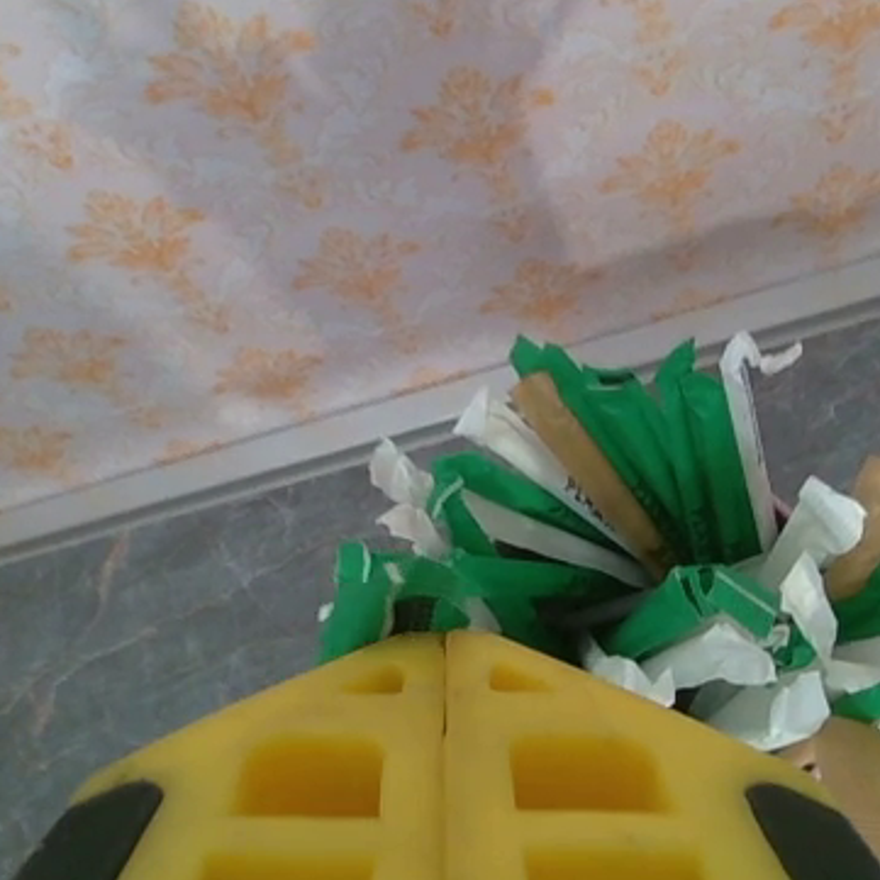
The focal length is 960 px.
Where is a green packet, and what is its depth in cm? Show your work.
Location: (693, 596)
Endpoints: (682, 566), (691, 633)
Span in pixels = √((691 − 682)² + (633 − 566)²) = 68 px
Physical span ≈ 1.6 cm
Distance = focal length × physical span ÷ span in pixels = 960 × 1.6 ÷ 68 = 22.6 cm
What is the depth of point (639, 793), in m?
0.071
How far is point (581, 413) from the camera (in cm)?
26.4
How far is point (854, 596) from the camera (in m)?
0.220
